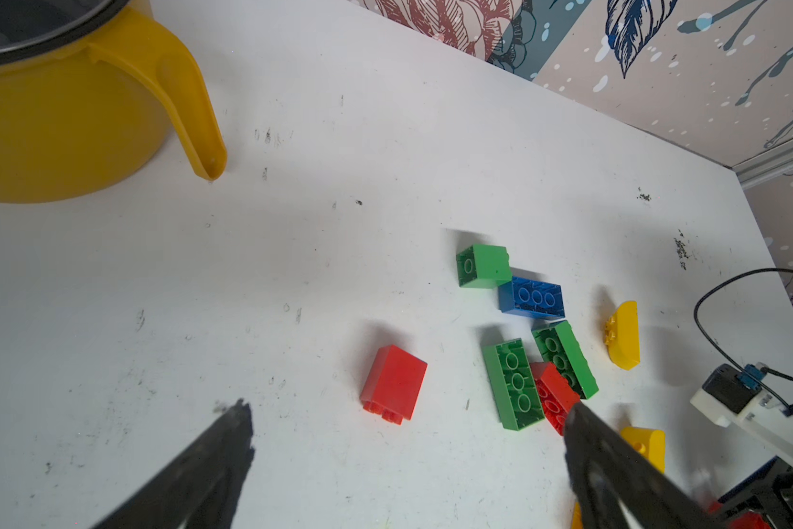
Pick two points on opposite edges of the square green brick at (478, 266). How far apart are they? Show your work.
True span ~ 4.9 cm
Opposite edges: (457, 266), (509, 266)
Span in pixels = 509 - 457 = 52 px
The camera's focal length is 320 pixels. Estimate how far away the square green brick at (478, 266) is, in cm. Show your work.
Depth = focal length * true span / span in pixels = 320 * 4.9 / 52 = 30.2 cm
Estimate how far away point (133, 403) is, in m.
0.194
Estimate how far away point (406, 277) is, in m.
0.295
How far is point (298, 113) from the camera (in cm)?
31.2
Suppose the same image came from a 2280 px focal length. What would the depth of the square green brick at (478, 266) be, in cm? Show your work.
Depth = focal length * true span / span in pixels = 2280 * 4.9 / 52 = 214.8 cm
